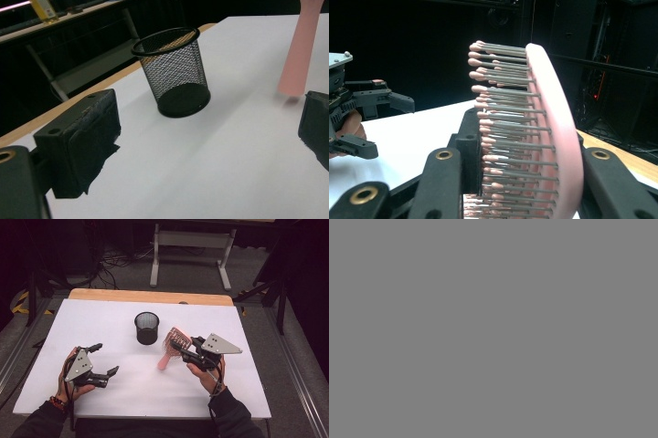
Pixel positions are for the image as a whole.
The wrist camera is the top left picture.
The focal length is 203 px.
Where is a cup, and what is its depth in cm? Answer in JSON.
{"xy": [176, 73], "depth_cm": 24.6}
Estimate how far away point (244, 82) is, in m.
0.322
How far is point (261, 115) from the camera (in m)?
0.253
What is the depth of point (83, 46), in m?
1.650
